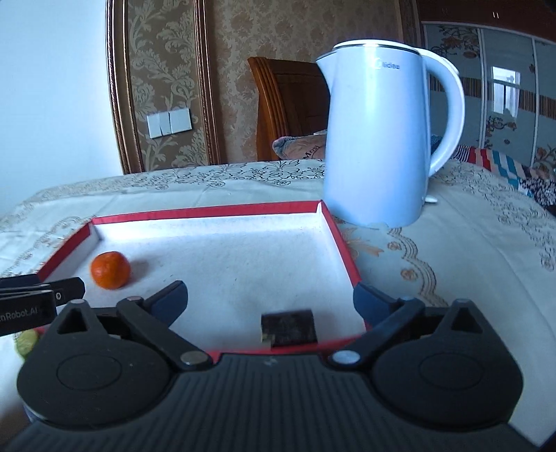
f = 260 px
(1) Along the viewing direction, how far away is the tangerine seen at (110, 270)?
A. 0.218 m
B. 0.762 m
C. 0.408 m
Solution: A
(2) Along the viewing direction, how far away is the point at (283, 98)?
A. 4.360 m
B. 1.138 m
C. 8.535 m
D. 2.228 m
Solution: B
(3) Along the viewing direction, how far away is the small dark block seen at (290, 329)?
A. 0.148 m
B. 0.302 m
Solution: A
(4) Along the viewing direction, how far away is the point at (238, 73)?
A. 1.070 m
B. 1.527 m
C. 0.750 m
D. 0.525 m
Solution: A
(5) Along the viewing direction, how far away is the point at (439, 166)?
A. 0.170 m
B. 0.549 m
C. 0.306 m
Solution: C
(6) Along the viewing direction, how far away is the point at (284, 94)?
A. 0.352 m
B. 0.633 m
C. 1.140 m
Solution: C
